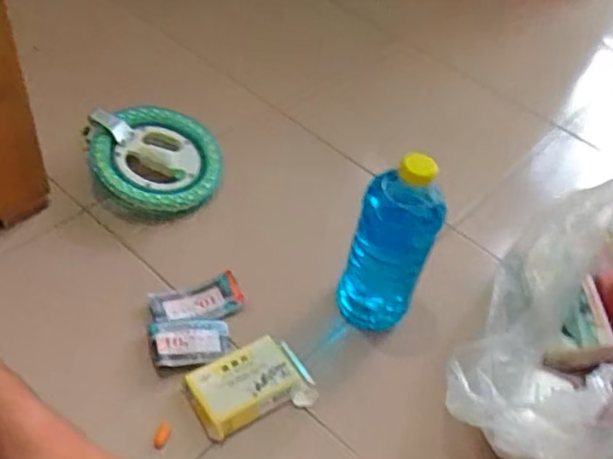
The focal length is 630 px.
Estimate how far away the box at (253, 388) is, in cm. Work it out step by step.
Edge pixels: (195, 414), (297, 359)
Physical size ≈ 14.0 cm
Size in pixels = √((297 − 195)² + (414 − 359)²) = 116 px
Distance from the camera = focal length × physical size / size in pixels = 630 × 14.0 / 116 = 76.0 cm
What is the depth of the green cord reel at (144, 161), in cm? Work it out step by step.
Edge pixels: (87, 158), (223, 158)
Physical size ≈ 20.5 cm
Size in pixels = 223 − 87 = 136 px
Distance from the camera = focal length × physical size / size in pixels = 630 × 20.5 / 136 = 95.0 cm
